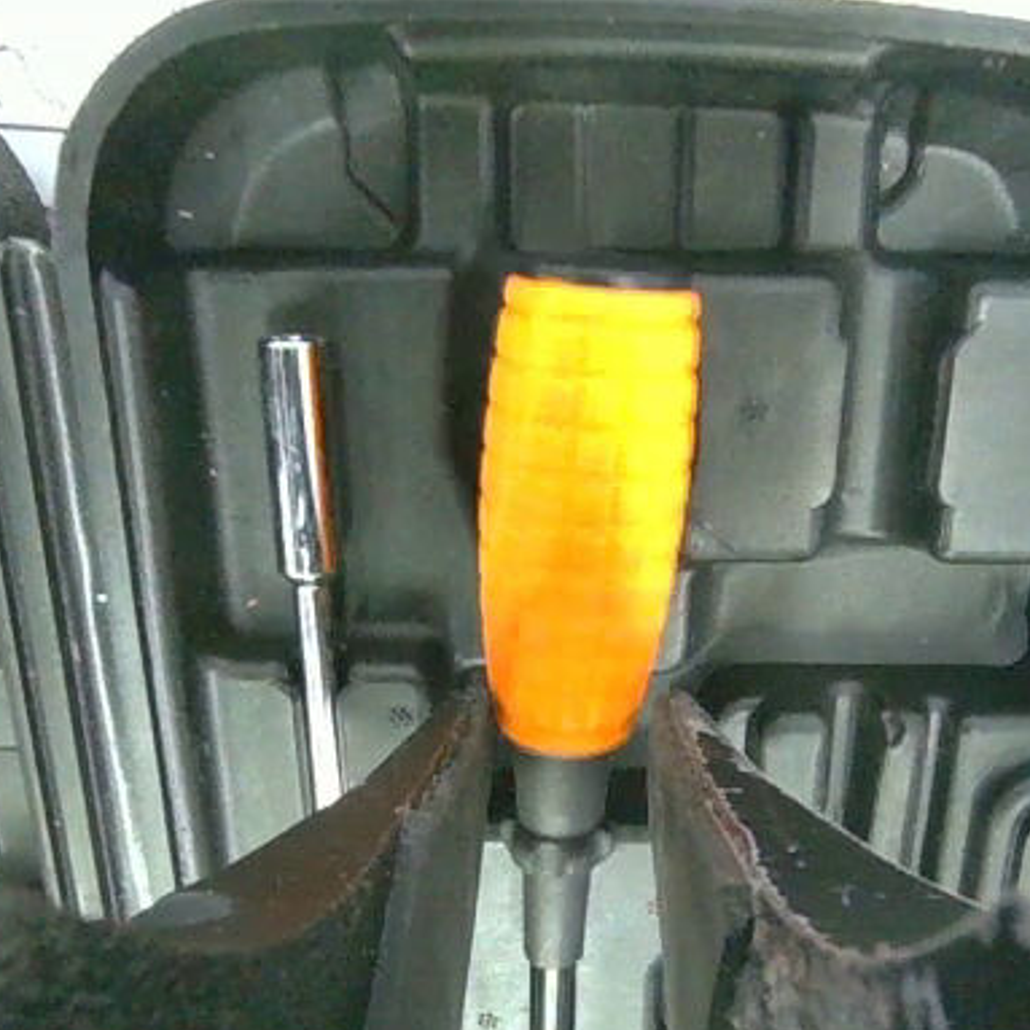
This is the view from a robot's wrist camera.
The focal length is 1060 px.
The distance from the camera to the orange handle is 5 in.
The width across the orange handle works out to 1 in.
